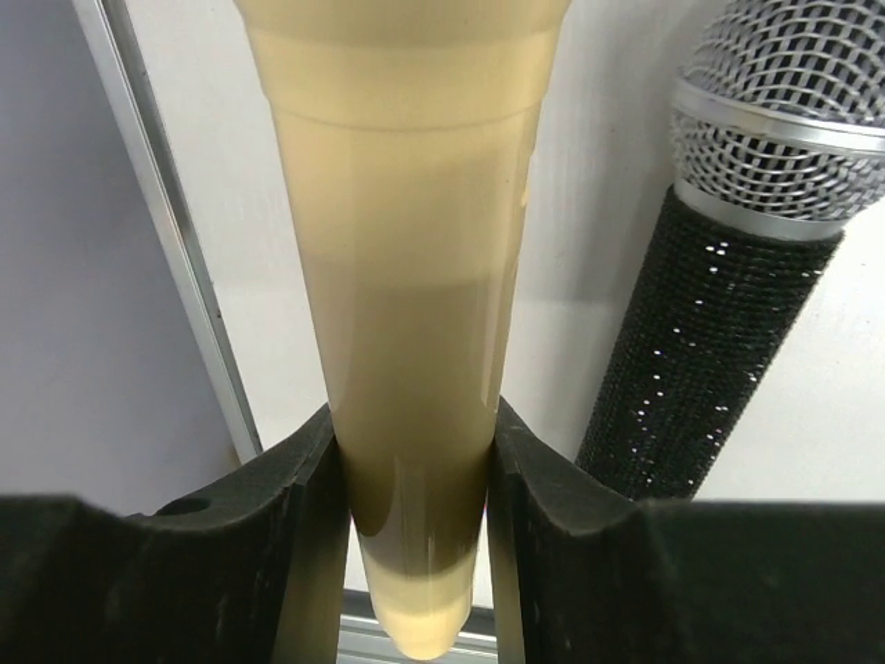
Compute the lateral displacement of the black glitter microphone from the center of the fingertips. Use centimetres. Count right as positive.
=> 6.5
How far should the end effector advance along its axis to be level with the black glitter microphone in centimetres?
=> 1.2
